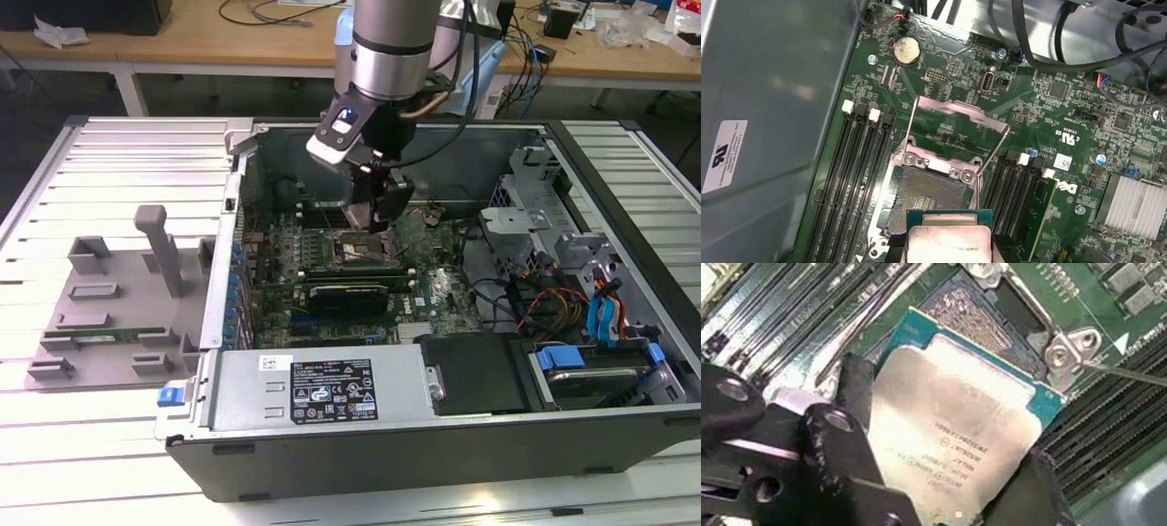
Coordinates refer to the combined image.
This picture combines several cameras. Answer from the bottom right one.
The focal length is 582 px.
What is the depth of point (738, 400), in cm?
10.2
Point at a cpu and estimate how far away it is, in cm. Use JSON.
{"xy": [955, 444], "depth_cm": 14.3}
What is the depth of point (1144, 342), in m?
0.221
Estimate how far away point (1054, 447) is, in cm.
23.9
